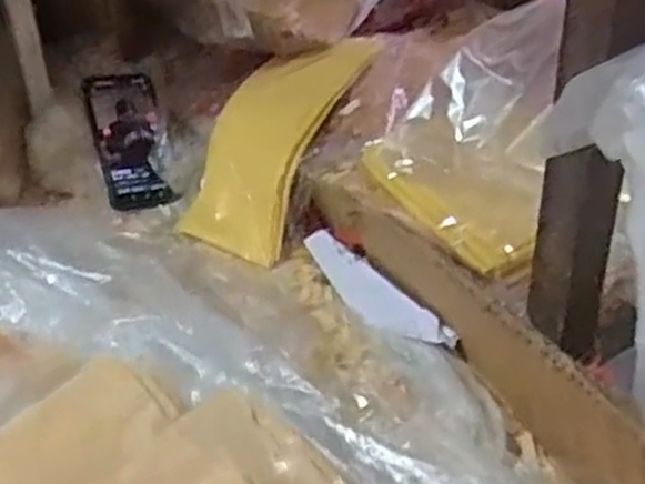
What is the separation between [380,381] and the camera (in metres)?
0.699

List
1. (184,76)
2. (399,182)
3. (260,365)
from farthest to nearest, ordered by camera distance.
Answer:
(184,76), (399,182), (260,365)

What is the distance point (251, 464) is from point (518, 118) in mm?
376

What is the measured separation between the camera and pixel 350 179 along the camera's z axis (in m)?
0.798

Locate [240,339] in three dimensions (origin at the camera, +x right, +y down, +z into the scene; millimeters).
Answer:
(-64, 76, 676)

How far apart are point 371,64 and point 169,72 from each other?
23.2 cm

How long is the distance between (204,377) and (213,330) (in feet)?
0.129

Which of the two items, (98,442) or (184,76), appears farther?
(184,76)

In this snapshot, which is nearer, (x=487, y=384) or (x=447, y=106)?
(x=487, y=384)

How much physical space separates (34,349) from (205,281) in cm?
14.8

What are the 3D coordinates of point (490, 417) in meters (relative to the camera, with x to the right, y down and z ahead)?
(0.124, 0.130, 0.652)

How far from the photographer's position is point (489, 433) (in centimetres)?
64.4

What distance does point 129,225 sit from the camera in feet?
2.888

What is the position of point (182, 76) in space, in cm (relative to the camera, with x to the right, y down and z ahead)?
(-15.5, -18.4, 95.3)

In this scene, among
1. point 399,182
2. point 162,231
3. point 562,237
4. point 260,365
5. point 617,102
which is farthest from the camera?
point 162,231

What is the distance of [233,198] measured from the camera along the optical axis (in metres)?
0.868

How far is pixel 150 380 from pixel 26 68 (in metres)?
0.387

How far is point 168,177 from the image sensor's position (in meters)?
0.900

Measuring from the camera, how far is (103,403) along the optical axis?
0.621 m

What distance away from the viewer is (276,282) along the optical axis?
2.576 ft

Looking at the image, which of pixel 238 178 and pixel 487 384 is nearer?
pixel 487 384

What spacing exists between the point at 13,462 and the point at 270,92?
0.470 m

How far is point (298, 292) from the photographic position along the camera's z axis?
78.3 centimetres
